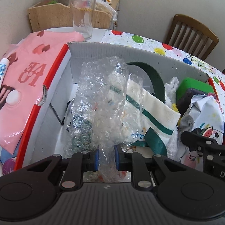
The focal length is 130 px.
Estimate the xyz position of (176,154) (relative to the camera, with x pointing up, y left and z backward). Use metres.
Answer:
(-0.053, -0.082, -0.144)

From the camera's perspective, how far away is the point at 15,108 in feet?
0.69

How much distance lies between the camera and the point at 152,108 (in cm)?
14.9

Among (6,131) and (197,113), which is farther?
(6,131)

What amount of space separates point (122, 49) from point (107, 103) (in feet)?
0.32

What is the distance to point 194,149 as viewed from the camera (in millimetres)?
130

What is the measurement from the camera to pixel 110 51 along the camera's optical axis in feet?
0.63

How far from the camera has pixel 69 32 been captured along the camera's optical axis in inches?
11.66

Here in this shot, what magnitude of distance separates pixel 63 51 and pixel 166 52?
33.5 cm

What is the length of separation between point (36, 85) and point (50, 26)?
32.8 centimetres

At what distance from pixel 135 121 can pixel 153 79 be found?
0.08 m

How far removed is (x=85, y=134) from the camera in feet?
0.49

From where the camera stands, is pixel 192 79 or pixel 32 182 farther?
pixel 192 79

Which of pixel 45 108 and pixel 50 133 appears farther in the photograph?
pixel 50 133

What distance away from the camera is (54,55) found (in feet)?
0.91

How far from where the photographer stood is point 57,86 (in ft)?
0.57

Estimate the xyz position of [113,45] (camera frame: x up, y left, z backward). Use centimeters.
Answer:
(10.5, -0.2, -18.4)
